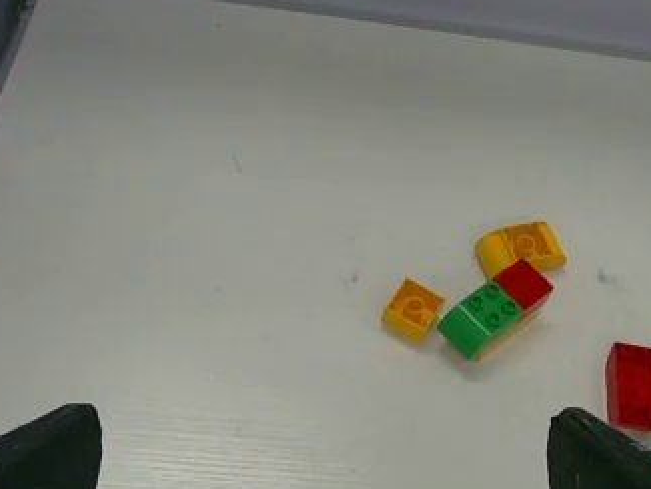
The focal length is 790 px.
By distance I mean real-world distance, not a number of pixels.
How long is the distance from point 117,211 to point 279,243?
11.9 centimetres

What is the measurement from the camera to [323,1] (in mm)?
754

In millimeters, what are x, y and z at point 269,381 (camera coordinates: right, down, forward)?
(-36, 90, 506)

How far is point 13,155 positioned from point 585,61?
1.631ft

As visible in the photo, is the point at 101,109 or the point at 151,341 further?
the point at 101,109

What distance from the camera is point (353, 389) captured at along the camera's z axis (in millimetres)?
507

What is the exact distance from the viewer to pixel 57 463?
12.6 cm

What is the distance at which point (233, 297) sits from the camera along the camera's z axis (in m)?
0.54

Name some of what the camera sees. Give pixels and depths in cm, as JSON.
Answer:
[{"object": "red brick", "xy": [633, 385], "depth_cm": 50.8}]

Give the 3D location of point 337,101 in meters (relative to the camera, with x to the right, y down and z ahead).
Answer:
(0.010, -0.116, 0.663)

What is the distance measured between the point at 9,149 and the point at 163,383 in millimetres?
231

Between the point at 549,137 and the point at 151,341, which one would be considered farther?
the point at 549,137

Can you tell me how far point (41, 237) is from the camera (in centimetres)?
55.6

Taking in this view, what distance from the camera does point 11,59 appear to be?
0.66 meters

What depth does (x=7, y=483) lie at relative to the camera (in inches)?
4.21

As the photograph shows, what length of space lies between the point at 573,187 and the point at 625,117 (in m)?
0.10

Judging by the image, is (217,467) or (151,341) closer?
(217,467)

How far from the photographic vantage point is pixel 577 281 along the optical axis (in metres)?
0.58
